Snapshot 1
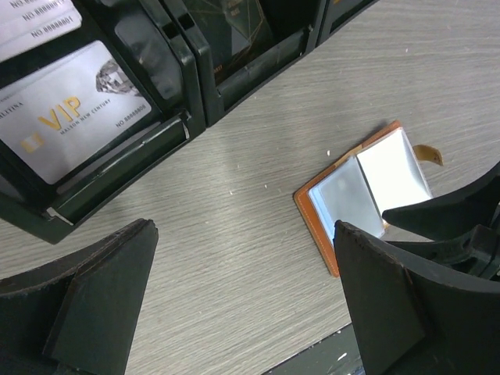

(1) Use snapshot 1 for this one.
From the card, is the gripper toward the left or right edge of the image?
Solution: right
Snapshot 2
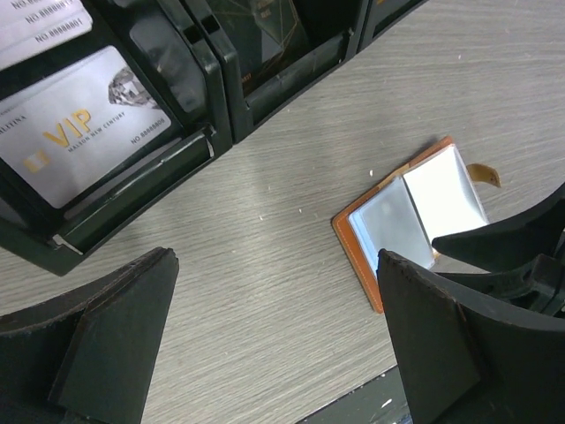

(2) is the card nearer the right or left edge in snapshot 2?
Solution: left
